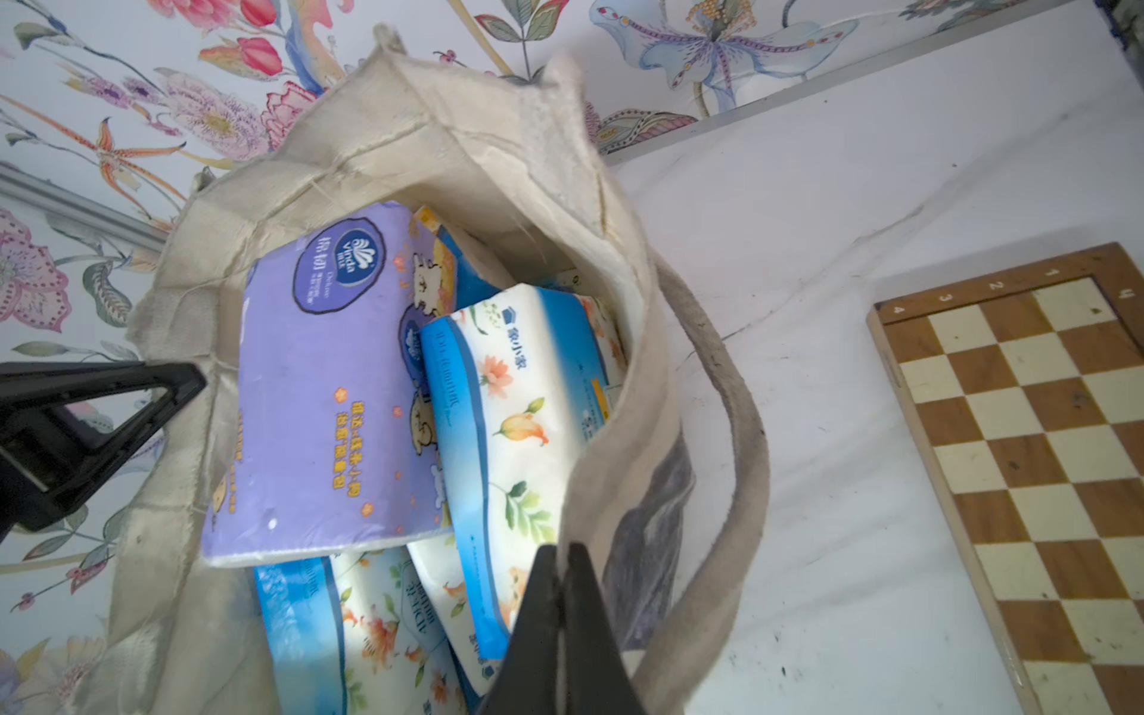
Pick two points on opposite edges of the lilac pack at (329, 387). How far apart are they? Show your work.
Physical span ≈ 13.1 cm
Edge pixels: (323, 554), (336, 221)
Span in the image = sqrt((336 - 323)^2 + (554 - 221)^2) = 333 px
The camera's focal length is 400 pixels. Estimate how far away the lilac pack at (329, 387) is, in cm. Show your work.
Depth = focal length * physical span / span in the image = 400 * 13.1 / 333 = 15.7 cm
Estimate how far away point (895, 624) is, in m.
0.257
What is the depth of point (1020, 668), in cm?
21.5
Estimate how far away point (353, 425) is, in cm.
15.8
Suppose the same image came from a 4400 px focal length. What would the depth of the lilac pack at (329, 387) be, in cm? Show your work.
Depth = focal length * physical span / span in the image = 4400 * 13.1 / 333 = 173.1 cm
